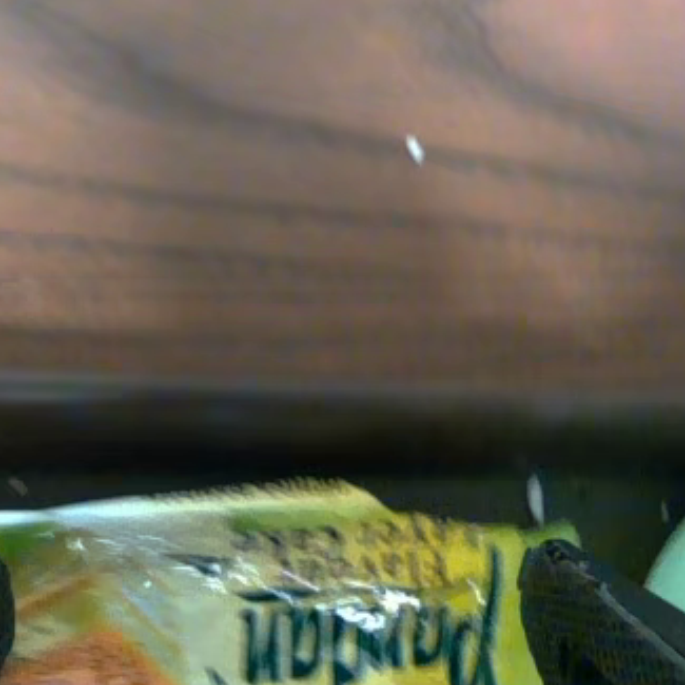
What is the depth value of the small white scrap near x=536, y=485? Answer in a sentence.
Measured from the camera, the small white scrap near x=536, y=485 is 4.9 inches away.
left/right + up/down from the tool axis to the green-and-yellow printed wrapper
Answer in a sentence.
The alignment correction needed for the green-and-yellow printed wrapper in the tool frame is 0.1 inches right and 0.4 inches down.
How far must I translate sideways so my jaws align with the small white scrap near x=536, y=485? Answer in a sentence.
The arm's lateral step to align the jaws with the small white scrap near x=536, y=485 is 2.0 inches right.
